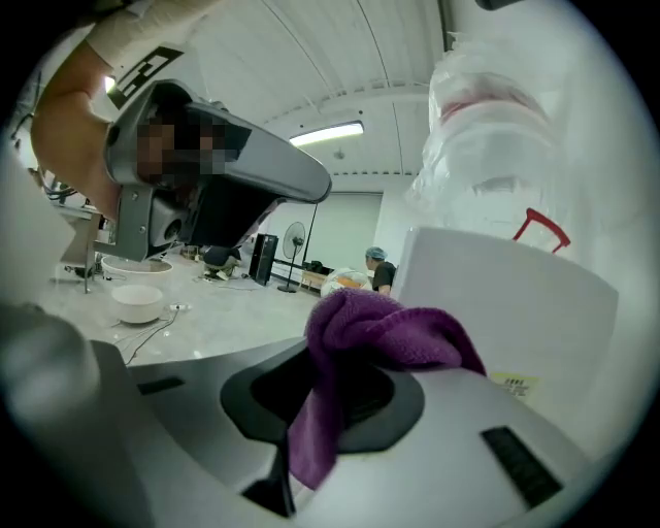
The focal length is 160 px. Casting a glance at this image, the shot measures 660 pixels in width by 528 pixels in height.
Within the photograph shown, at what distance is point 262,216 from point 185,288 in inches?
101.39

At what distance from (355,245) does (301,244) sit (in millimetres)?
1237

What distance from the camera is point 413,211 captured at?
2.912m

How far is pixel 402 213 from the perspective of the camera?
3.008 m

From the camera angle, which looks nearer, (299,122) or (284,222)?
(299,122)

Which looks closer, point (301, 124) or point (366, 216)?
point (301, 124)

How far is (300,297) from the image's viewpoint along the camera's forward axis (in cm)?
293.2

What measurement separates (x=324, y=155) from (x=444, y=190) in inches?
138.36

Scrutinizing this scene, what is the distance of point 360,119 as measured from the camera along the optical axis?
1816 millimetres

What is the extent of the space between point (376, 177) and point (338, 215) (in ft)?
4.236

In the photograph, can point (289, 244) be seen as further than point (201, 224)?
Yes

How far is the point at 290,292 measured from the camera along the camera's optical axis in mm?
3125

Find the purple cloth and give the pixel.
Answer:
(387, 325)

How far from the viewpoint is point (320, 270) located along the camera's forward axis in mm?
3804

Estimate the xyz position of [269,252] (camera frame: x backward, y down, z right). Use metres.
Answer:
(-3.247, -0.221, -1.313)

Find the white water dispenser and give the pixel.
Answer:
(494, 299)

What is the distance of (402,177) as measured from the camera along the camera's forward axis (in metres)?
3.035

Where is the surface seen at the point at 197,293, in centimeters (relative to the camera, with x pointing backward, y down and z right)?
(-170.9, 41.8, -178.5)

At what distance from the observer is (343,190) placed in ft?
12.077
